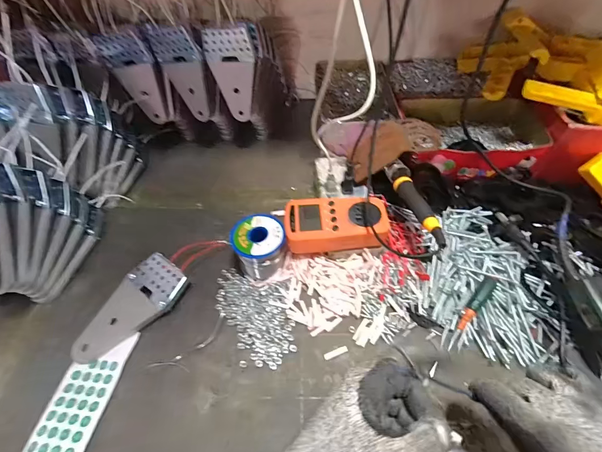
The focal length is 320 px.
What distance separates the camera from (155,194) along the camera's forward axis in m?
0.534

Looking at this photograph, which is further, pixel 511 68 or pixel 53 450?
pixel 511 68

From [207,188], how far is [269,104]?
0.635 ft

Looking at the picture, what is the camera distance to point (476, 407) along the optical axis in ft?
0.821

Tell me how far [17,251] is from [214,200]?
0.814 ft

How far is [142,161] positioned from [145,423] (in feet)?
1.318

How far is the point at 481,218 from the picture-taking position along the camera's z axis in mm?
452

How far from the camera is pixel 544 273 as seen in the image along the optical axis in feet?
1.237

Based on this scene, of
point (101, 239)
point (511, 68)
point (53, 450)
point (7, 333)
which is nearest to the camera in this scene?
point (53, 450)

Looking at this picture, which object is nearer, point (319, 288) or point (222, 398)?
point (222, 398)

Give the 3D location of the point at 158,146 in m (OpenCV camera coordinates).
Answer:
(-0.259, -0.145, 0.586)

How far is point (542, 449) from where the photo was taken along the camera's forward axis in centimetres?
20.6

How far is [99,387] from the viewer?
13.45 inches

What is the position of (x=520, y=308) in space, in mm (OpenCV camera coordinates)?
(256, 96, 371)

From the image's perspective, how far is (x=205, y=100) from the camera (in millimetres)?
505

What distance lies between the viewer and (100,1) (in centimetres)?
43.0

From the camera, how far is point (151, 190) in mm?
539

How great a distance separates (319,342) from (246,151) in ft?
1.214

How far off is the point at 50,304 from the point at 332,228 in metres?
0.364

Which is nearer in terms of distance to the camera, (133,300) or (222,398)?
(222,398)

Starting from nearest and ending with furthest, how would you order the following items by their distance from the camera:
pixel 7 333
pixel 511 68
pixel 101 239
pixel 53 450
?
1. pixel 53 450
2. pixel 7 333
3. pixel 101 239
4. pixel 511 68

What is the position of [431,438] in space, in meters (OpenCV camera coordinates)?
(0.079, 0.129, 0.194)

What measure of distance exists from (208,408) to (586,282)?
16.99 inches
